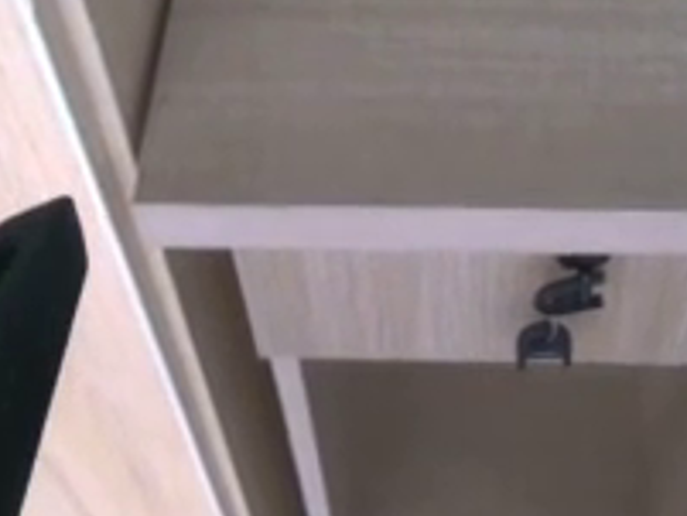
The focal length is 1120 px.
Prompt: Need depth of pixel <661, 466> from the camera. Answer in cm. Just the number.
Response: 91.5

Prompt: Need depth of pixel <138, 189> from the camera. Answer in cm. Just the number.
Response: 43.5

Prompt: Need depth of pixel <654, 11> from the camera. Answer in cm. Just the number.
Response: 47.3

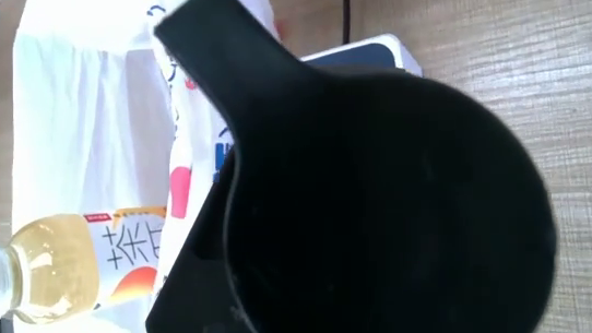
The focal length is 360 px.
Prompt: Need depth of the scanner at <369, 52> from the camera. Answer in cm. Just the number.
Response: 17.9

Prompt: Need depth of pixel <33, 125> from the camera. Answer in cm. Just the number.
Response: 25.1

Prompt: Need depth of the bag at <84, 93> from the camera. Answer in cm. Just the number.
Response: 28.0

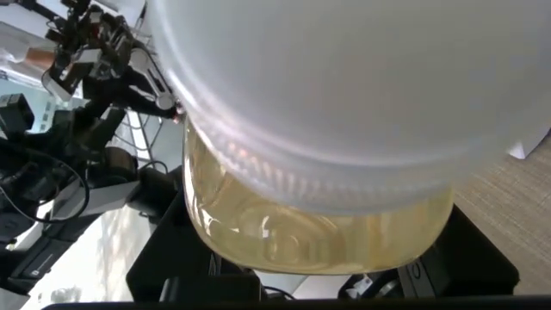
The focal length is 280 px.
Prompt: Need depth of pixel <527, 176> from the camera. Answer in cm. Just the number.
Response: 24.8

Prompt: Need depth of pixel <546, 238> from the camera. Answer in cm. Just the number.
Response: 23.0

Prompt: Need depth of pixel <529, 220> from the camera. Answer in cm. Just the number.
Response: 23.9

